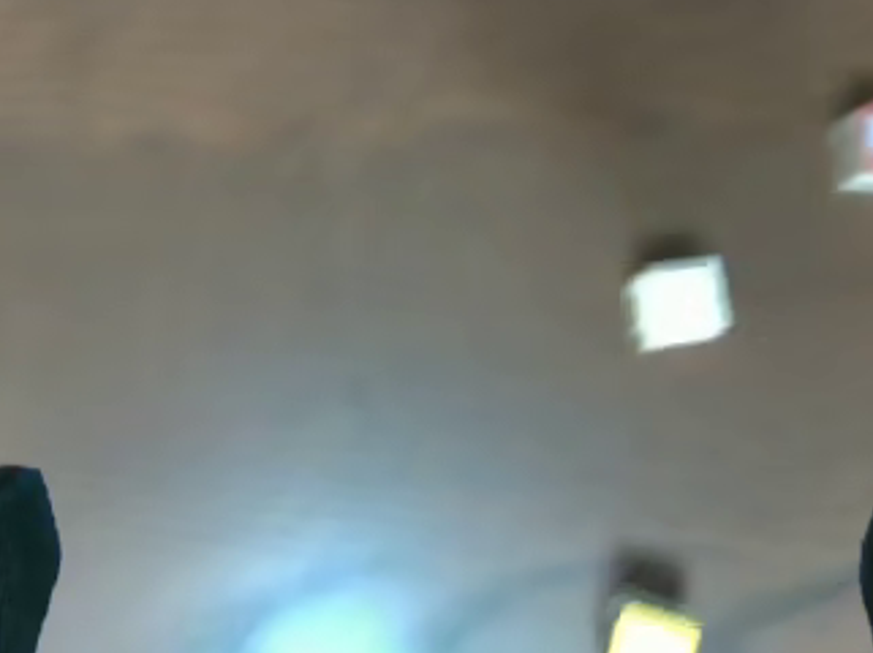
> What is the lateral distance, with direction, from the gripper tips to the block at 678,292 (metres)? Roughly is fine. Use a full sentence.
The lateral shift required before the jaws line up with the block at 678,292 is 0.09 metres right.
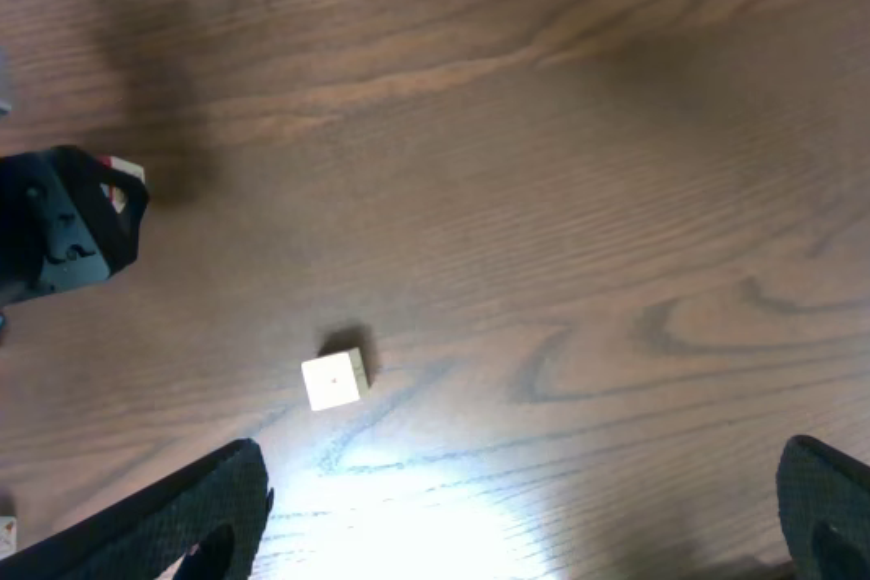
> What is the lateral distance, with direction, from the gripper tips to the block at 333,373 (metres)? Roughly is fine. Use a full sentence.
The lateral shift required before the jaws line up with the block at 333,373 is 0.11 metres left.
